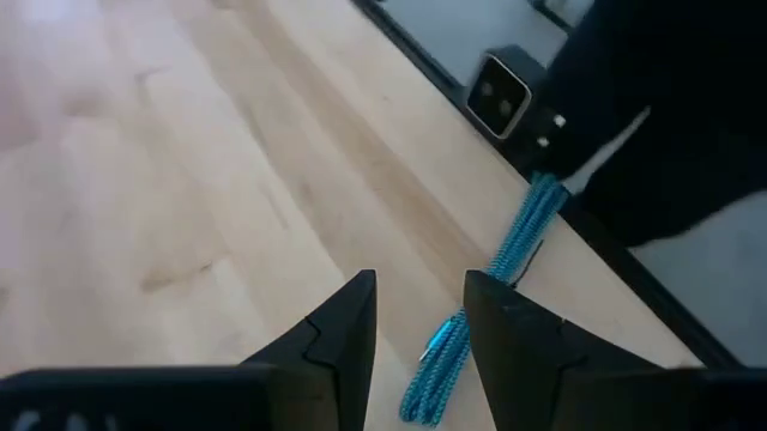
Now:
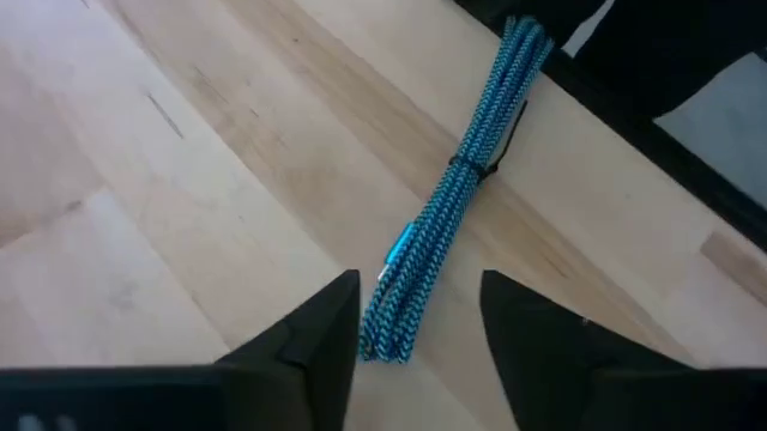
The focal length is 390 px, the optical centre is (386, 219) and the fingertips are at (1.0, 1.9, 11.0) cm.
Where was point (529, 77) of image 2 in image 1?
[546, 220]
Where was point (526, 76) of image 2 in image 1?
[544, 219]
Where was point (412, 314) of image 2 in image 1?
[444, 390]
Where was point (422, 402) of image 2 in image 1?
out of view
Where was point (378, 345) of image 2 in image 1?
[417, 410]
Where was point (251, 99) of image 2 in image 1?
[338, 208]
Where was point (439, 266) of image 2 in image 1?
[466, 356]
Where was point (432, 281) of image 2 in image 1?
[460, 367]
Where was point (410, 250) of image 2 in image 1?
[447, 342]
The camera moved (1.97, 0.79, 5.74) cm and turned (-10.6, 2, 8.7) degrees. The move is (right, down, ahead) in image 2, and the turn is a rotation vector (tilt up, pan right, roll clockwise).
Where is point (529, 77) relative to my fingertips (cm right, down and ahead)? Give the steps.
Same point in image 1: (546, 220)
Lens distortion: small
With the camera's turn undone = (546, 220) rotated by (10.6, -2, -8.7) degrees = (527, 124)
Shift in y = 124 - 77 = 47 px
Pixels from centre = 124 - 219 = -95 px
Depth = (focal length * move down - pixels from centre * move ahead) / shift = (390 * 0.79 - (-95) * 5.74) / 47 = (308.1 - (-545.3)) / 47 = 853.4 / 47 = 18.2 cm
Right of the camera = (x - centre x) * depth / focal length = (529 - 386) * 18.2 / 390 = 6.7 cm
Down from the camera = (y - centre y) * depth / focal length = (77 - 219) * 18.2 / 390 = -6.6 cm
From the fingertips = (right, down, depth) - fingertips = (6.7, -6.6, 18.2) - (1.0, 1.9, 11.0) = (5.7, -8.5, 7.2) cm
Is that point where the fingertips would close? no
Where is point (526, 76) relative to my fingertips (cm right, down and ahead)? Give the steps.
Same point in image 1: (544, 219)
Lens distortion: small
With the camera's turn undone = (544, 219) rotated by (10.6, -2, -8.7) degrees = (524, 123)
Shift in y = 123 - 76 = 47 px
Pixels from centre = 123 - 219 = -96 px
Depth = (focal length * move down - pixels from centre * move ahead) / shift = (390 * 0.79 - (-96) * 5.74) / 47 = (308.1 - (-551.04)) / 47 = 859.14 / 47 = 18.3 cm
Right of the camera = (x - centre x) * depth / focal length = (526 - 386) * 18.3 / 390 = 6.6 cm
Down from the camera = (y - centre y) * depth / focal length = (76 - 219) * 18.3 / 390 = -6.7 cm
From the fingertips = (right, down, depth) - fingertips = (6.6, -6.7, 18.3) - (1.0, 1.9, 11.0) = (5.6, -8.6, 7.3) cm
Is that point where the fingertips would close? no
